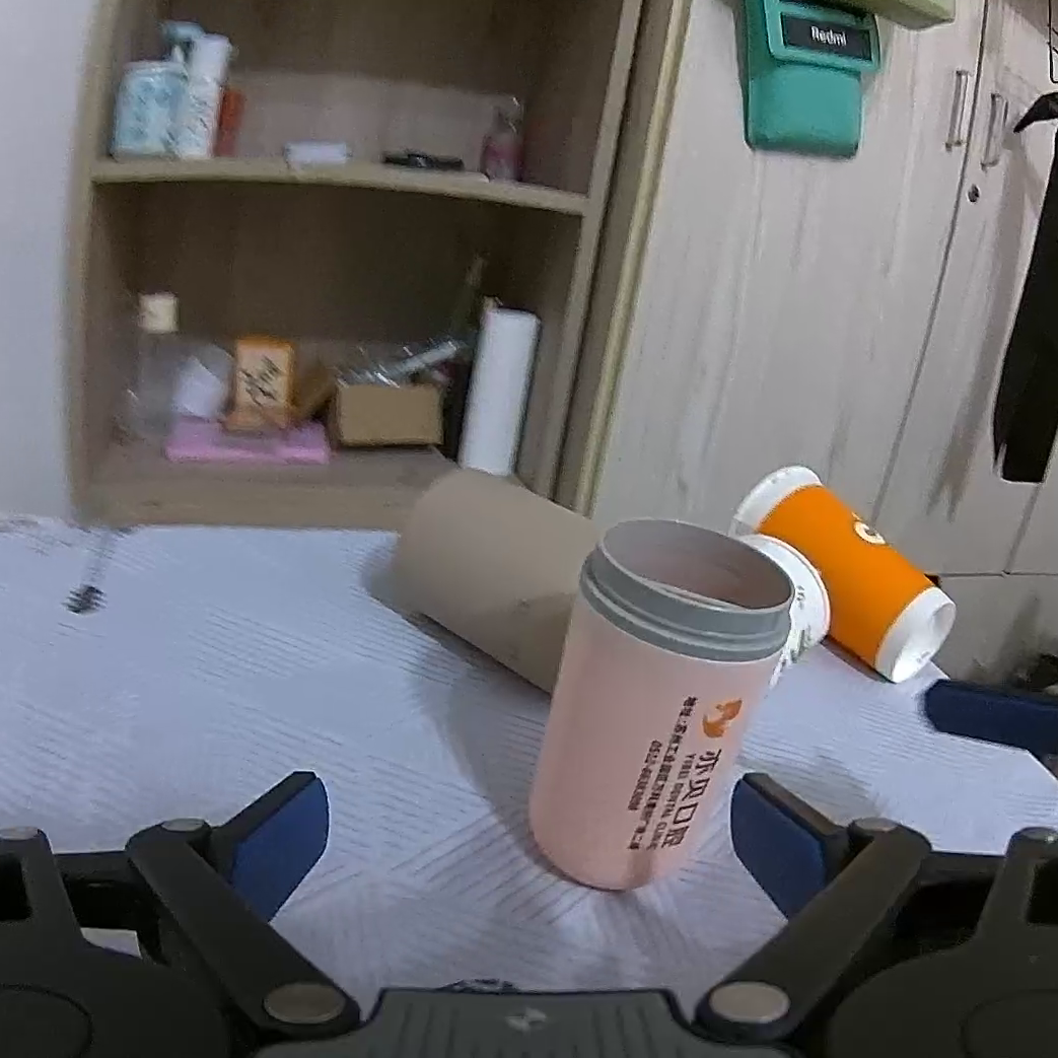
Seen from the camera, in which direction would pushing the orange cup located at (893, 615) sideways first bring it nearer to the tan cylinder located at (487, 560): left or right?
a. right
b. left
Answer: b
In a depth visualization where nearer surfaces are drawn brighter, which would appear darker, the orange cup located at (893, 615) or the pink cup located at (678, 628)?
a. the orange cup
b. the pink cup
Answer: a
Pulled directly away from the camera, would the pink cup located at (678, 628) lead the way ahead of the orange cup located at (893, 615)?
a. no
b. yes
Answer: a
If this picture were projected onto a translucent screen, which side would the white patterned cloth located at (233, 660) be on for someone watching from behind it: left or right?
a. right
b. left
Answer: a
Pushing the white patterned cloth located at (233, 660) from its right side in the image, would it travel toward the middle or the edge of the photo?
a. the middle
b. the edge
Answer: b
In a frame centered on the pink cup located at (678, 628) with image x pointing right, is the x coordinate of the orange cup located at (893, 615) negative or positive?
a. positive
b. negative
Answer: a
